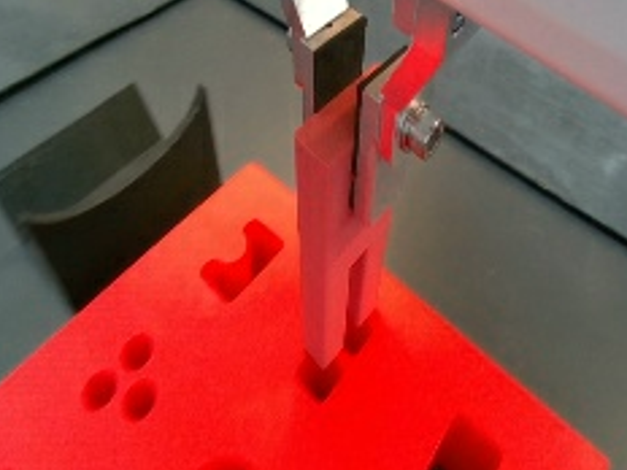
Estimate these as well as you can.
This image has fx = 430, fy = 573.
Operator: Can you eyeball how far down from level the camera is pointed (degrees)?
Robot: 46°.
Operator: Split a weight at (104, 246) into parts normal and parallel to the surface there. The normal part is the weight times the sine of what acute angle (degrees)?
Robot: 1°.
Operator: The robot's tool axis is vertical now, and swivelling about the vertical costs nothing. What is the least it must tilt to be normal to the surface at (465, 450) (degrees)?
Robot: 84°.
